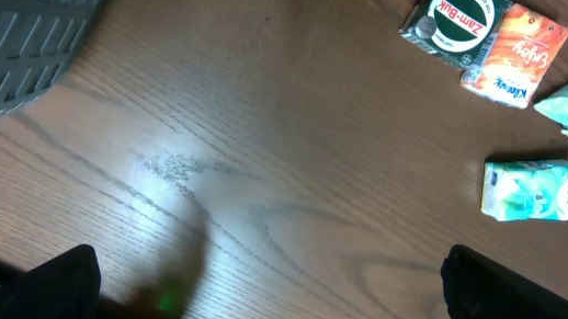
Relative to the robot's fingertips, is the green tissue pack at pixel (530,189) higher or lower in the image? Higher
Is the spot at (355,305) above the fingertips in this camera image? No
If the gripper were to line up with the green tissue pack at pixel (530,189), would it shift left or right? Right
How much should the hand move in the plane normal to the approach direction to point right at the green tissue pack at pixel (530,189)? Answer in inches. Right: 9.3 inches, then down: 4.2 inches
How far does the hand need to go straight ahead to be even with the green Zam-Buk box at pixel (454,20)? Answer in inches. 9.2 inches
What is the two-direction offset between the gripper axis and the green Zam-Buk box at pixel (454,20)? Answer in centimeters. Right: 15.2 centimeters, then up: 3.4 centimeters
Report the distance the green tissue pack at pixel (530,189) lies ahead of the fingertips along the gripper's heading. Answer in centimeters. 19.7 centimeters
